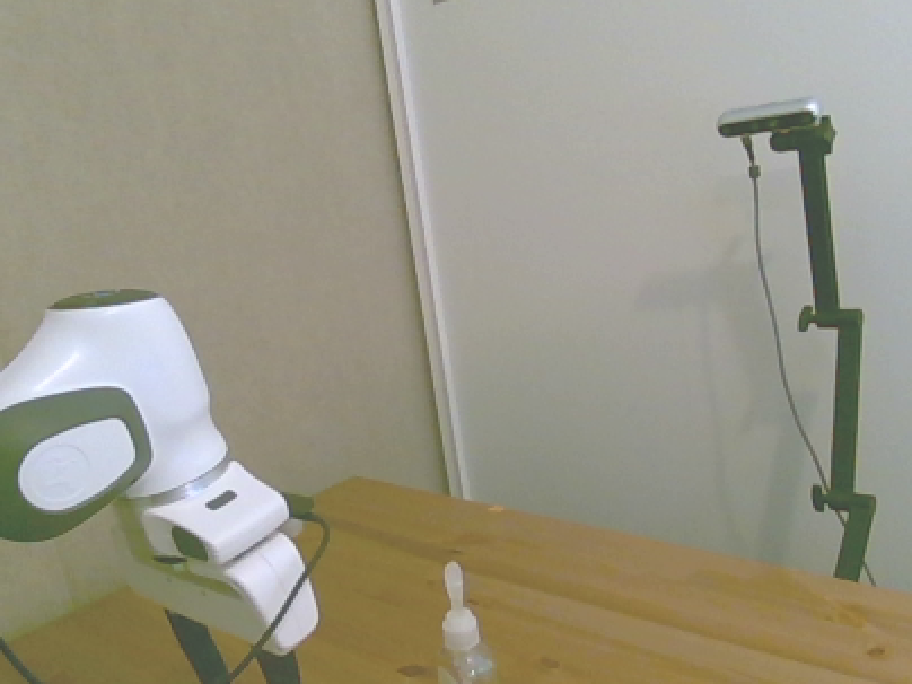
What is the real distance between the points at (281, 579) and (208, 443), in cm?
10.6
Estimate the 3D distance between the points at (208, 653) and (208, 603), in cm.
9.8
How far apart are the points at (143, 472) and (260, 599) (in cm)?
11.2
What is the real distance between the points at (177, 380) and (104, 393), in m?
0.053
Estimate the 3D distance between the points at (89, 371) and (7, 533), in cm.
10.5
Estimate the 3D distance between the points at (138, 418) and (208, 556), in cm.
10.1
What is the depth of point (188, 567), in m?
0.648
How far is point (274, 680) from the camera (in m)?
0.650
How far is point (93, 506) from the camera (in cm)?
53.6
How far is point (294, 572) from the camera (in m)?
0.608
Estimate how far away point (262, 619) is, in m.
0.596
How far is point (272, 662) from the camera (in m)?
0.644
